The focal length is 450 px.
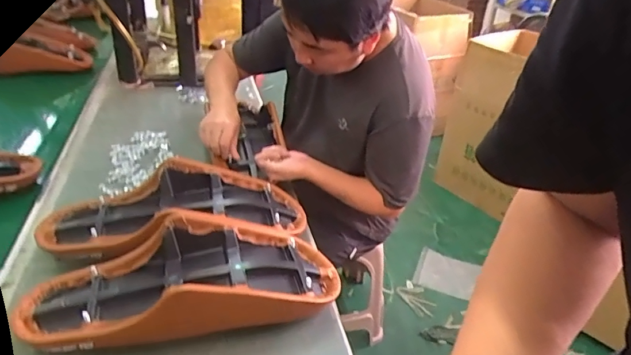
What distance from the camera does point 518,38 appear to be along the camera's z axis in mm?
2381

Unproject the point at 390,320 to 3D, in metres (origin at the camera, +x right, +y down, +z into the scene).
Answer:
(0.283, 0.541, 1.694)

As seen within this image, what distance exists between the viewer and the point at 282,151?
985 millimetres

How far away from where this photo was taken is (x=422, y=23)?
2643 millimetres

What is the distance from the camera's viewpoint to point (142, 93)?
4.643 ft

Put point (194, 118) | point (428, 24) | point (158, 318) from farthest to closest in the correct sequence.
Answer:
point (428, 24) > point (194, 118) > point (158, 318)

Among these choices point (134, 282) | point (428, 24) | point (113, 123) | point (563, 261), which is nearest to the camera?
point (563, 261)

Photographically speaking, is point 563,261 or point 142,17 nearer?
point 563,261

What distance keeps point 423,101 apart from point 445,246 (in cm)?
126.1

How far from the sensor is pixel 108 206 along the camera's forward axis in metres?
0.839

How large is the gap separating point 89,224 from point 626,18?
826 mm

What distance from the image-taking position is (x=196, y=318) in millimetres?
607

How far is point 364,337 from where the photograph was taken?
159.6cm

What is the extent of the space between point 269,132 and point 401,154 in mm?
349

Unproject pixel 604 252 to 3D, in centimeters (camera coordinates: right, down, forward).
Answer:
(21.8, 5.6, 33.8)

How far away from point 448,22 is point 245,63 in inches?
76.27

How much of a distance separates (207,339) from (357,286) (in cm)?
127.6

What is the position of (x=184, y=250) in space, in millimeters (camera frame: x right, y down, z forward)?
(-213, 119, 728)

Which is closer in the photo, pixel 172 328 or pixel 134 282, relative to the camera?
pixel 172 328

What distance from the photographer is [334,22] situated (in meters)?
0.839

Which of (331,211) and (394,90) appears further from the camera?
(331,211)

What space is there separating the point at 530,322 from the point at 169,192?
68.2 cm

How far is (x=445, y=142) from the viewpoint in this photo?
91.52 inches
